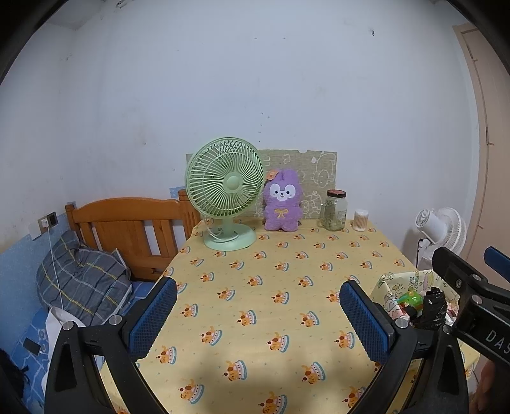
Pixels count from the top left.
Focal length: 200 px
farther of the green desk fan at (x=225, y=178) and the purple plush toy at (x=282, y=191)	The purple plush toy.
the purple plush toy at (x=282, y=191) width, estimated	125 mm.
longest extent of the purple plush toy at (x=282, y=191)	220 mm.
